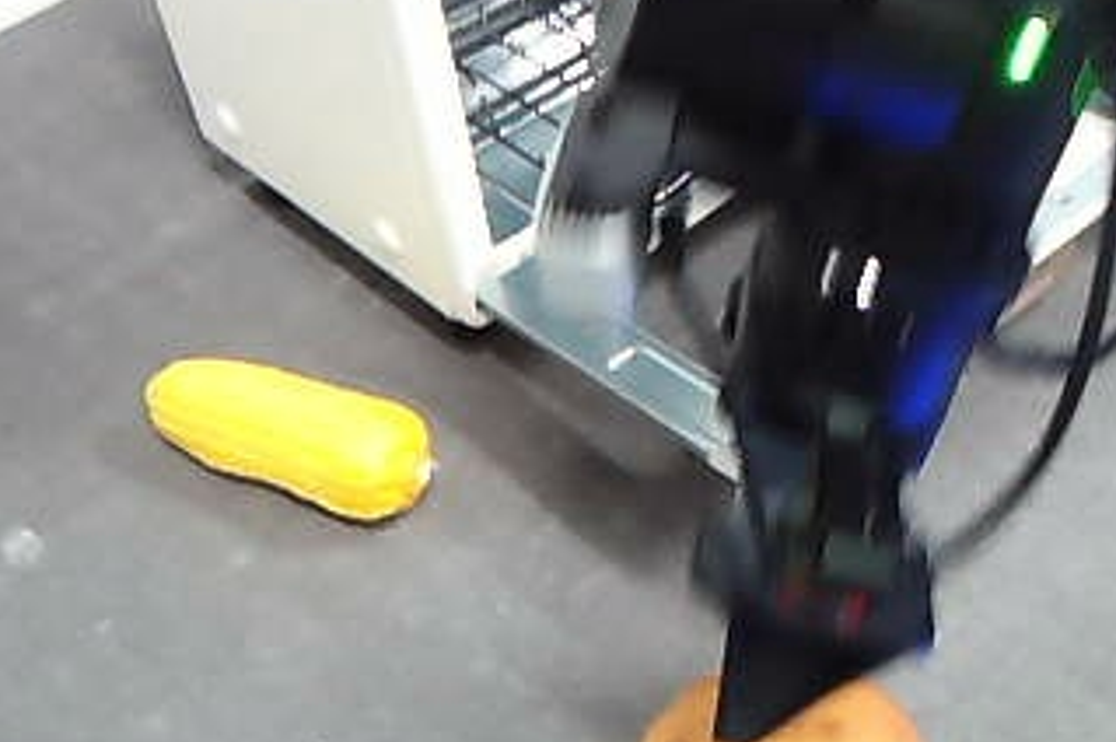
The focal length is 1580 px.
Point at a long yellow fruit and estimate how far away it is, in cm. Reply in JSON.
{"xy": [348, 449], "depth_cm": 60.4}
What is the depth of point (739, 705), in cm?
48.6
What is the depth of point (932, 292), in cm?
39.1
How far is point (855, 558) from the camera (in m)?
0.431
